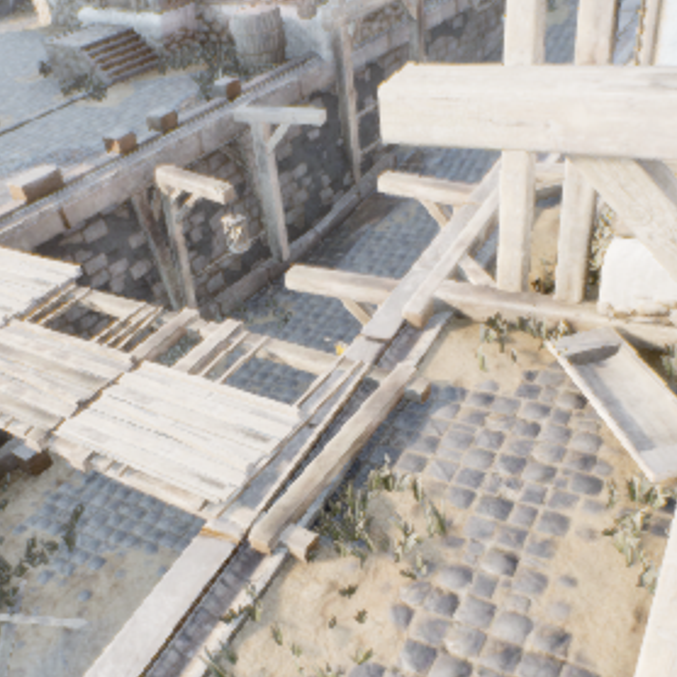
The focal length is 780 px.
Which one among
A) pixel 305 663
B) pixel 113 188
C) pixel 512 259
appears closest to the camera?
pixel 305 663

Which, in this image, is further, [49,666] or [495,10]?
[495,10]

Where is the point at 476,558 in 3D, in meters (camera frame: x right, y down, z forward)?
(1.00, 1.65, 5.72)

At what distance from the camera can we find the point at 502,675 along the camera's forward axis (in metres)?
4.91

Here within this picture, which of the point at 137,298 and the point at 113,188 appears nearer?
the point at 113,188

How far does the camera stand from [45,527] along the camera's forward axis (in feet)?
35.9

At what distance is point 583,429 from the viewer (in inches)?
267

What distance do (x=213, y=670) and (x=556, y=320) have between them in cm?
479

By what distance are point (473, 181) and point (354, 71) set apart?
3.50 m

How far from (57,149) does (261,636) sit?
11699 millimetres

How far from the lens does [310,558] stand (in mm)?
5849

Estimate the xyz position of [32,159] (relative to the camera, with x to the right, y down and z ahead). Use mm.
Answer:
(-5605, -3185, 14206)

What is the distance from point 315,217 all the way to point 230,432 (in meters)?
11.0

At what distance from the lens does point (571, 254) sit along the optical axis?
7.70 meters

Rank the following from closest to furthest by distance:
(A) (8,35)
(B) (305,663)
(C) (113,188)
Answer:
(B) (305,663) → (C) (113,188) → (A) (8,35)

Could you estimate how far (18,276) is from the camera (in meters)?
9.77

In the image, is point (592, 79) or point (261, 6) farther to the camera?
point (261, 6)

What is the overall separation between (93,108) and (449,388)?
39.2 feet

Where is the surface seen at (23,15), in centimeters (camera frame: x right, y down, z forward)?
(-1024, -1021, 2561)

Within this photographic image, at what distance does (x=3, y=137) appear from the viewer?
1549 cm

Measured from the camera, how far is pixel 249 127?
15206 mm

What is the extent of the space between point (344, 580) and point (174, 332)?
381 centimetres

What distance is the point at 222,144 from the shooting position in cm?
1485
